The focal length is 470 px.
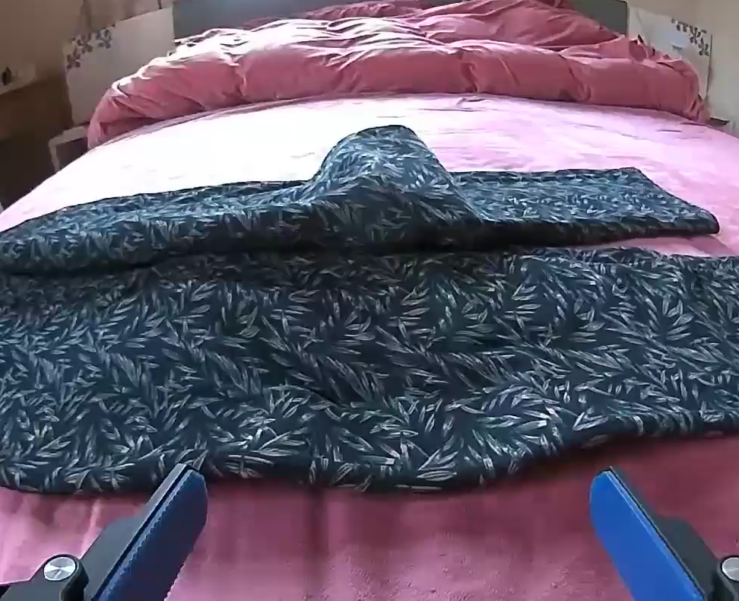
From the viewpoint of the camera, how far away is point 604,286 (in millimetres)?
254

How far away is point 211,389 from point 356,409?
0.076 m

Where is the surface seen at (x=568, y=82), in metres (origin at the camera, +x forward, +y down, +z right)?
(1.038, -0.571, 0.496)

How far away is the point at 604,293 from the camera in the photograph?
0.818 ft

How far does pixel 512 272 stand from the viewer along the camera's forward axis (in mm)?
275

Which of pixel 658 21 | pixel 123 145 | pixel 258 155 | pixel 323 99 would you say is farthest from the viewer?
pixel 658 21

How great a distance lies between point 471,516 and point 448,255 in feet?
0.562

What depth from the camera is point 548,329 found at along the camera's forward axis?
0.235 m

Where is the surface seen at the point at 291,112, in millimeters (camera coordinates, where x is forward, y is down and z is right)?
(864, -370, -155)

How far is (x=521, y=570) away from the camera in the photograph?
0.441 feet

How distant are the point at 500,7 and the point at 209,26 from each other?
109.8 centimetres

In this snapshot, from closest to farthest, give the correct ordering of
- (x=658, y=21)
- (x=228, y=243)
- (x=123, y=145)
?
(x=228, y=243)
(x=123, y=145)
(x=658, y=21)

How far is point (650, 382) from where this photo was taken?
0.192 meters

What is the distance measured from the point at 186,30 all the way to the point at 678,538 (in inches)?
80.46

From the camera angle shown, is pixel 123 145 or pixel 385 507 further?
pixel 123 145

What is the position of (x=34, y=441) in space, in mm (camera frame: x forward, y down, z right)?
(194, 69, -179)

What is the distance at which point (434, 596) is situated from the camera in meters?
0.133

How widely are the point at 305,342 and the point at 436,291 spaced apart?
0.255ft

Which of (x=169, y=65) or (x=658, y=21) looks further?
(x=658, y=21)

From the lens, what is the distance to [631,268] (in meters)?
0.271

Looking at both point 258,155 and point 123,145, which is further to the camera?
point 123,145

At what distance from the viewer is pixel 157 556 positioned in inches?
3.15

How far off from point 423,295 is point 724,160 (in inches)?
28.57
